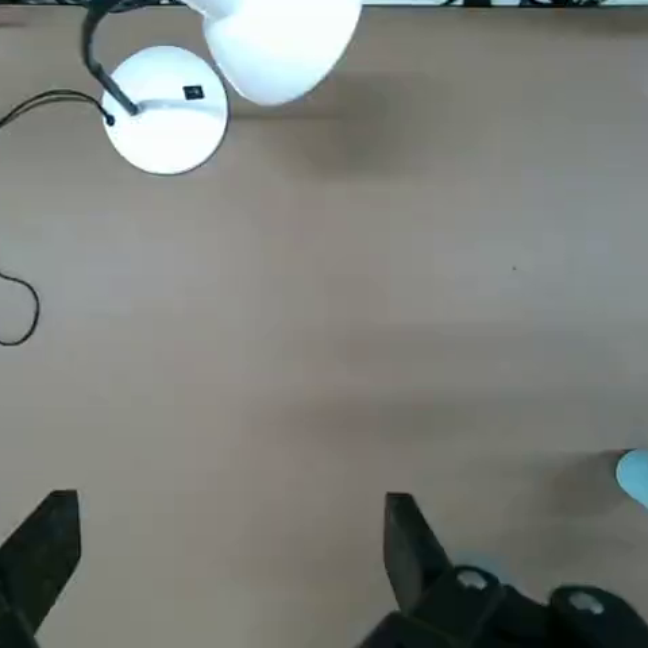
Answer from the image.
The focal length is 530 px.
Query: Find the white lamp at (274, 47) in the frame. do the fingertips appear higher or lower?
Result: In the frame, the fingertips appear lower than the white lamp at (274, 47).
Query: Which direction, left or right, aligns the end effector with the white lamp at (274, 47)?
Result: Easy: right.
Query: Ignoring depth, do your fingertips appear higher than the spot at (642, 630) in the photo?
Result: Yes.
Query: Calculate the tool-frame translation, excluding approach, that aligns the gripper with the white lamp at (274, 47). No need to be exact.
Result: Move the gripper 1 cm right and 20 cm up.
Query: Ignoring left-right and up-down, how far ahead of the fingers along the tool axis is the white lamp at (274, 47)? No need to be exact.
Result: 18 cm.
